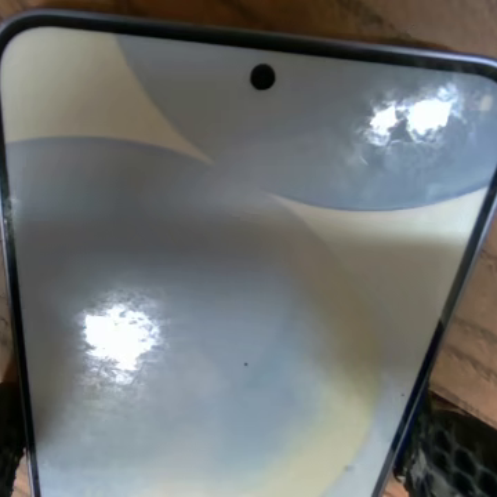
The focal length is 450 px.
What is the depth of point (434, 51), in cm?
6.3
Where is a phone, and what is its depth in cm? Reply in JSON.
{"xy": [250, 177], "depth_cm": 7.1}
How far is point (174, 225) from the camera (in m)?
0.07
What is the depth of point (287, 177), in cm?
7.1
